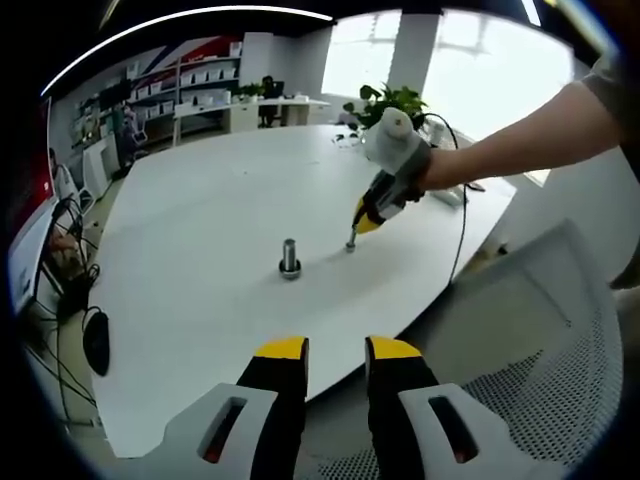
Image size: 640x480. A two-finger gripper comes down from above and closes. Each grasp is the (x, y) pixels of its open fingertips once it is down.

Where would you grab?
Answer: [[276, 250], [303, 265]]

